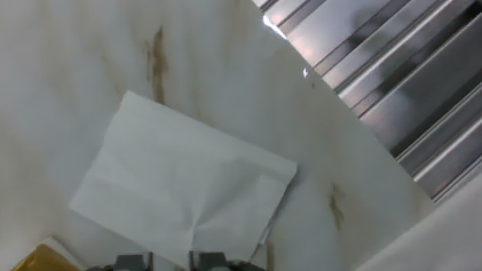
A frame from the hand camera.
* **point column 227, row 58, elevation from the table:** 0 mm
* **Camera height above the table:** 337 mm
